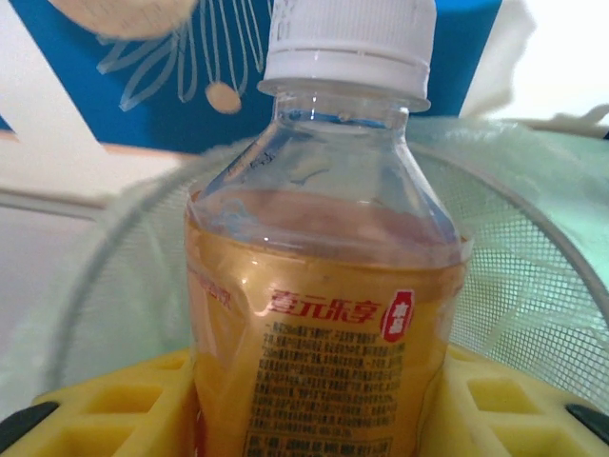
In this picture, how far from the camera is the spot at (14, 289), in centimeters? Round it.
50 centimeters
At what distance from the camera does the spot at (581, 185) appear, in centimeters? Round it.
20 centimeters
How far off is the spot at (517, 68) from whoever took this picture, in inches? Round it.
11 inches
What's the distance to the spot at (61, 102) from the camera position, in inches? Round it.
17 inches
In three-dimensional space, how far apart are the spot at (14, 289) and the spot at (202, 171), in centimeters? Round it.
44 centimeters
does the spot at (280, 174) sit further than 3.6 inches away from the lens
Nope
